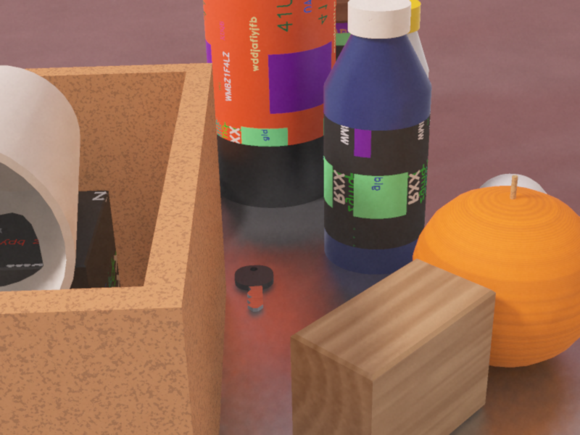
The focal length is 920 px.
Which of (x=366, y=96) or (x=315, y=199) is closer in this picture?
(x=366, y=96)

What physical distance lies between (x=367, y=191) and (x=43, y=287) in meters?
0.186

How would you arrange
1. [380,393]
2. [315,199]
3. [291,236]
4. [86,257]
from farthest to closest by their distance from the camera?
[315,199]
[291,236]
[86,257]
[380,393]

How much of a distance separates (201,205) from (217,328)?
0.262 feet

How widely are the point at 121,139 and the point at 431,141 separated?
0.278 meters

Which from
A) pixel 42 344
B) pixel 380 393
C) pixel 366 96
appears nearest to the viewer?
pixel 42 344

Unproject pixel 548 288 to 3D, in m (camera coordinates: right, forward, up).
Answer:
(0.102, 0.366, -0.028)

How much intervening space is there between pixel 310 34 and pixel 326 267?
0.424 ft

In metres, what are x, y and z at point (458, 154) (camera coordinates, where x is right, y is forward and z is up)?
(0.112, 0.614, 0.042)

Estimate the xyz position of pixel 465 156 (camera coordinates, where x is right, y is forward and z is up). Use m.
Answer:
(0.116, 0.612, 0.041)

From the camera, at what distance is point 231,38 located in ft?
1.669

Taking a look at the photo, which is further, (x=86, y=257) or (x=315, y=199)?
(x=315, y=199)

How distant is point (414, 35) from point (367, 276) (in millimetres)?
132

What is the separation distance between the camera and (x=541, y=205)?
38.4cm

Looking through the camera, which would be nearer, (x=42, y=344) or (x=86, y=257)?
(x=42, y=344)

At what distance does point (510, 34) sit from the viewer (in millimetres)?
854

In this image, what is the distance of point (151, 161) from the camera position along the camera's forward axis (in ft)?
1.392

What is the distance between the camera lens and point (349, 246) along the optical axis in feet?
1.567

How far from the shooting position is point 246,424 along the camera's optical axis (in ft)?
1.241

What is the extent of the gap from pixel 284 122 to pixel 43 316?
1.001ft

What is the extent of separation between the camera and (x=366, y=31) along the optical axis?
1.425ft

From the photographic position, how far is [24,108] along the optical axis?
0.328m

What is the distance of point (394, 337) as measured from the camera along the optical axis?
0.332 meters
